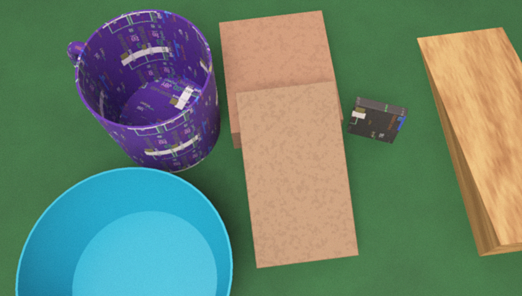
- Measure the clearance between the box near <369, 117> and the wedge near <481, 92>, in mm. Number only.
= 42
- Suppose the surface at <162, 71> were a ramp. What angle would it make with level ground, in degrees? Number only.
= 88
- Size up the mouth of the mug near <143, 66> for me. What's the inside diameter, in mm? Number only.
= 91
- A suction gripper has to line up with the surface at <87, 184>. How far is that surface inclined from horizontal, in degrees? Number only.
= 84
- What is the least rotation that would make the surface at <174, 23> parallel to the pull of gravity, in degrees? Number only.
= 1
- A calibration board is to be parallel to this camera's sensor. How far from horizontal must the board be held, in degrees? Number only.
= 22
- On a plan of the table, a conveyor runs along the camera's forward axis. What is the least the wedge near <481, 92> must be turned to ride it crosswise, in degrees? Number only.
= 83
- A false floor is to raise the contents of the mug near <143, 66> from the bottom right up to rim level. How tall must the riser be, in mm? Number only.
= 91
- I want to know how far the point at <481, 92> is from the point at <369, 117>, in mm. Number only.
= 107
